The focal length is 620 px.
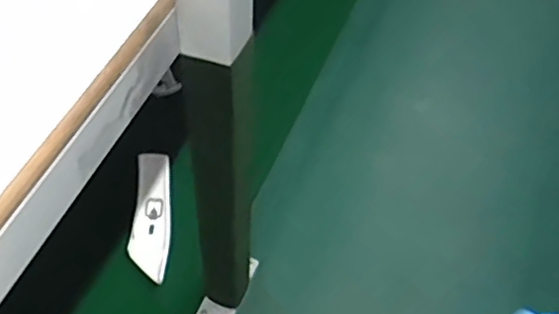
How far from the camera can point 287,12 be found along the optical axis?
1264 millimetres

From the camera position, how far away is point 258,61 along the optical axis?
4.161ft

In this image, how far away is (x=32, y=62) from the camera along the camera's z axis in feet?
1.375

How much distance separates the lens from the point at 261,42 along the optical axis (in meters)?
1.269

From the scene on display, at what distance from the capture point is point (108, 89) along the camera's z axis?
353mm

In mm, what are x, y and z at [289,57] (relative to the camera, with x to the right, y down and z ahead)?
(14, -204, 1284)

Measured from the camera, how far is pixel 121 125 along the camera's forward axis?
15.48 inches

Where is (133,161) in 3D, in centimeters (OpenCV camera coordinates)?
(-21.0, 0.6, 85.9)

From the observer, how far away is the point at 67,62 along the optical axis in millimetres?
424

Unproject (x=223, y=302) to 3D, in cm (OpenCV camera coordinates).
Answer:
(-7.2, 17.6, 75.4)

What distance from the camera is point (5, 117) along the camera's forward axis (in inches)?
16.58

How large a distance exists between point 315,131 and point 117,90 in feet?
2.238

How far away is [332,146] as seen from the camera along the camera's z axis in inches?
41.45
